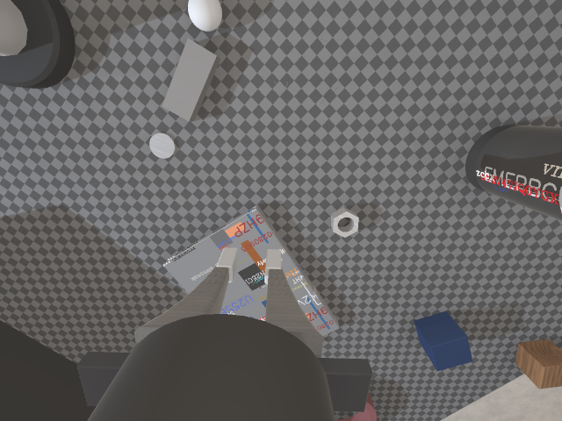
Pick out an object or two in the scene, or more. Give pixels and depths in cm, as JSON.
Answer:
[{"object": "coin", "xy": [162, 146], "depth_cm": 25.6}, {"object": "cube", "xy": [443, 341], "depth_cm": 29.3}, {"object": "book", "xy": [249, 269], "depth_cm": 29.2}, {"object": "nut", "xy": [349, 227], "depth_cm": 28.1}, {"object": "bulb", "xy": [205, 14], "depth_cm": 20.1}, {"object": "block", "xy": [190, 81], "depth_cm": 22.5}]

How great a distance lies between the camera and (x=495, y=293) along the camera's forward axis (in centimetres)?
31.8

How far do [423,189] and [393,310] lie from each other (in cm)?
15.4

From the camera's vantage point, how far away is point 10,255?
30.1 centimetres

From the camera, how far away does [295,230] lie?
0.289m

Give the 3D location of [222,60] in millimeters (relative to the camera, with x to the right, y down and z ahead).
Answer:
(-52, -133, 233)

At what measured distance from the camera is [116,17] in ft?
0.728

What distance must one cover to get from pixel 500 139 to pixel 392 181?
93mm

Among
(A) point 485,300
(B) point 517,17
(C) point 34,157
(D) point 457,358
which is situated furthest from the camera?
(A) point 485,300

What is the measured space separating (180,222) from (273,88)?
0.550 ft

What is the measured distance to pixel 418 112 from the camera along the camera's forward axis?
0.247m

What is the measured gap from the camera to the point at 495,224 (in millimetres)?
286

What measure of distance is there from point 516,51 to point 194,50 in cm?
27.7

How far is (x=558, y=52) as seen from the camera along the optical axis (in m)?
0.230

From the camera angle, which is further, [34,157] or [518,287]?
[518,287]

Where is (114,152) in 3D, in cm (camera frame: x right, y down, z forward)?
(-16.4, -5.8, 26.1)

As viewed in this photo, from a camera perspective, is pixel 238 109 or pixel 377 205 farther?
pixel 377 205

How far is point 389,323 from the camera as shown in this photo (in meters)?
0.334
